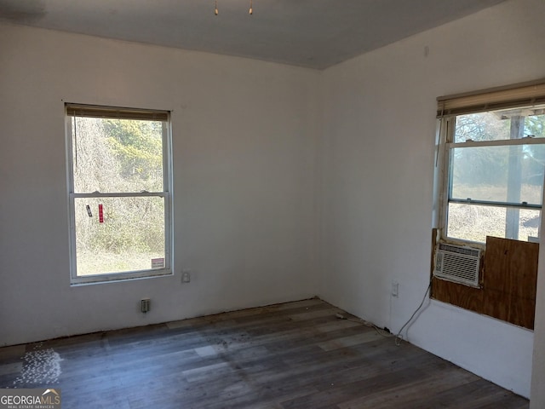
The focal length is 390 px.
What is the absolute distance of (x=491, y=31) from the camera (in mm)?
2725

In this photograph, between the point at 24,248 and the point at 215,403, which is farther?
the point at 24,248

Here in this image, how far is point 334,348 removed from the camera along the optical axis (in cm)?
331

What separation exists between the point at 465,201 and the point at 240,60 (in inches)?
101

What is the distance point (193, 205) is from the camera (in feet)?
12.8

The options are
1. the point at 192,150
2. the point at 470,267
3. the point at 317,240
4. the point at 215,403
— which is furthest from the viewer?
the point at 317,240

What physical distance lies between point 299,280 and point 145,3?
3196mm

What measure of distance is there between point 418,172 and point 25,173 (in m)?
3.33

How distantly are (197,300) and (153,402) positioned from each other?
1.52 metres

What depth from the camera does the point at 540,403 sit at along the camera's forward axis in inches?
77.8

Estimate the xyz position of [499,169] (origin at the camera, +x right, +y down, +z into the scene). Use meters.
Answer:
(1.64, -0.26, 2.78)

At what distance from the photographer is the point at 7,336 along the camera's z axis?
10.6 ft

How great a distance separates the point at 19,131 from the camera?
3.20 meters

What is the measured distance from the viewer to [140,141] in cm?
369

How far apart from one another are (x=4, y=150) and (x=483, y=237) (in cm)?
387

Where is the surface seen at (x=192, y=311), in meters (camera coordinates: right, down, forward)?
(-0.82, 1.10, 3.96)

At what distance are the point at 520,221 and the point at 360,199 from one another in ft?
5.07

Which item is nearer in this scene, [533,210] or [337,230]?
[533,210]

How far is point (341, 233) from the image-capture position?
14.0 feet

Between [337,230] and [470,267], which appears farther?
[337,230]

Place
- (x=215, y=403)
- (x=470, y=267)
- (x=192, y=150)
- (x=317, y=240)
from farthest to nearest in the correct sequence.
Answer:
(x=317, y=240) > (x=192, y=150) > (x=470, y=267) > (x=215, y=403)

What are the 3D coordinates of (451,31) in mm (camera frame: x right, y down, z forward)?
(1391, -1338, 2988)

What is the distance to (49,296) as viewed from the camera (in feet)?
11.0
